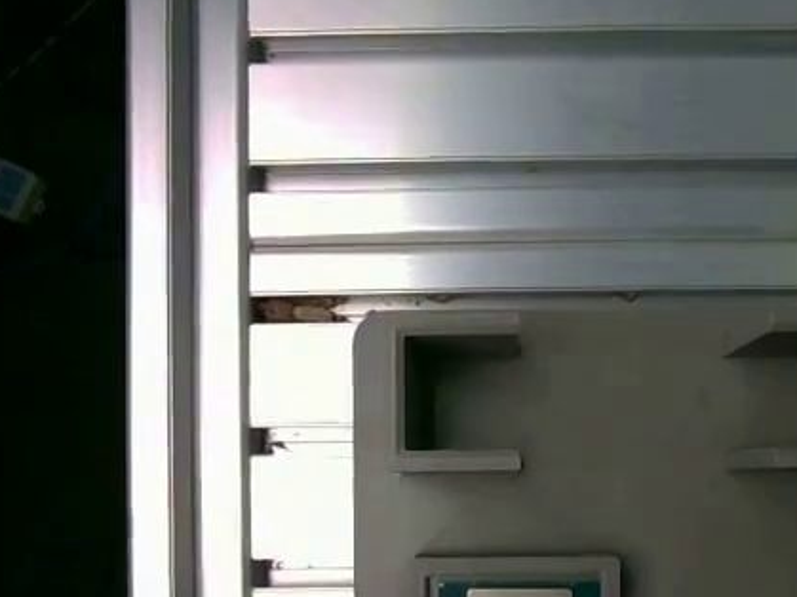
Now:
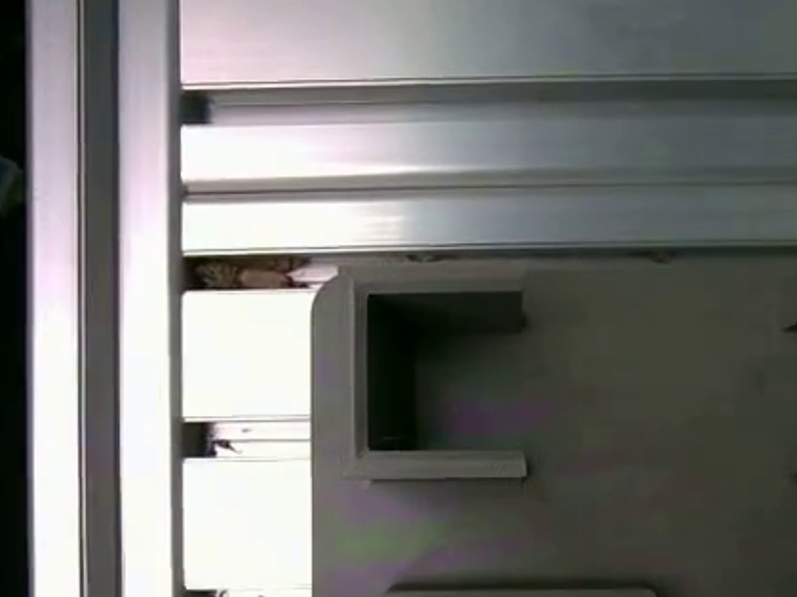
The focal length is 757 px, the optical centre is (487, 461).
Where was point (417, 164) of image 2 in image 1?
[436, 225]
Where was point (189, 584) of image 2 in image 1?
[255, 555]
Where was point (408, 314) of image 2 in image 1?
[432, 347]
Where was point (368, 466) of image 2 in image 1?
[399, 463]
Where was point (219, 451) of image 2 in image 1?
[276, 450]
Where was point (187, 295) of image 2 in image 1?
[253, 327]
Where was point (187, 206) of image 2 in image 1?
[253, 256]
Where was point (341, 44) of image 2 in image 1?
[376, 129]
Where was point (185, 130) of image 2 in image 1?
[252, 196]
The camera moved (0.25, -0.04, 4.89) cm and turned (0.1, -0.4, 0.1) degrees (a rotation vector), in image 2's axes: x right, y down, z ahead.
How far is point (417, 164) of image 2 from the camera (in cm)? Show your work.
Same point in image 1: (436, 225)
Lens distortion: small
Corrected for the turn = (436, 225) rotated by (-0.1, 0.4, -0.1) degrees = (441, 227)
Parallax in y = 227 − 164 = 63 px
Pixels from centre = 227 − 461 = -234 px
Depth = (focal length × move down − pixels from centre × move ahead) / parallax = (757 × (-0.04) − (-234) × 4.89) / 63 = (-30.28 − (-1144.26)) / 63 = 1113.98 / 63 = 17.7 cm
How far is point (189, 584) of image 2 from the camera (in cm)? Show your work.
Same point in image 1: (255, 555)
Lens distortion: small
Corrected for the turn = (255, 555) rotated by (-0.1, 0.4, -0.1) degrees = (261, 557)
Parallax in x = 261 − 189 = 72 px
Pixels from centre = 261 − 487 = -226 px
Depth = (focal length × move right − pixels from centre × move ahead) / parallax = (757 × 0.25 − (-226) × 4.89) / 72 = (189.25 − (-1105.14)) / 72 = 1294.39 / 72 = 18.0 cm
